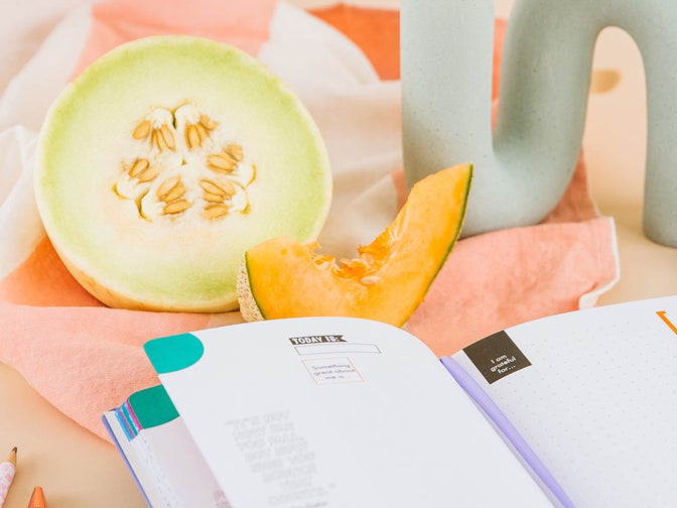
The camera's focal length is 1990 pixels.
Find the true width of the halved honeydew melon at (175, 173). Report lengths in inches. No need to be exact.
5 in.
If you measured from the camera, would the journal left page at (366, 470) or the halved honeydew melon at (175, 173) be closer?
The journal left page.
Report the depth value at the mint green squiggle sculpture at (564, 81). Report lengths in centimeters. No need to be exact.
105 cm.
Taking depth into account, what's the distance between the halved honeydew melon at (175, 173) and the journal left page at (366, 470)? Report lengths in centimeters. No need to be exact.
26 cm.
